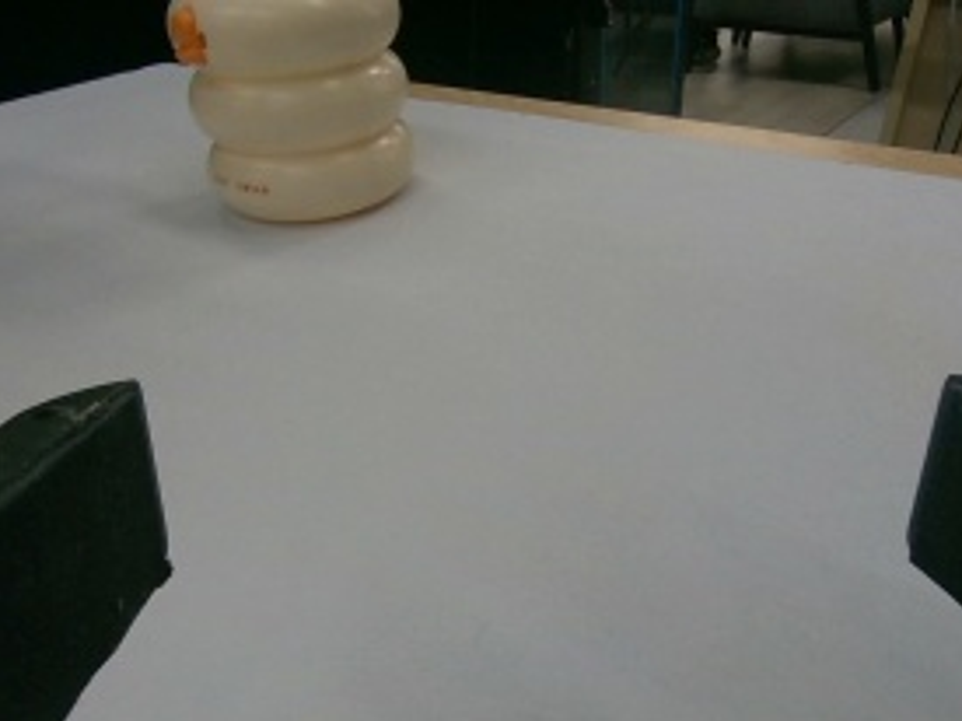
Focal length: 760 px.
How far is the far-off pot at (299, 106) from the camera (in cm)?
33.9
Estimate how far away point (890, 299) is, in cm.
27.2
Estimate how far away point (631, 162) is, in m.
0.41
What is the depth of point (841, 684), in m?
0.15
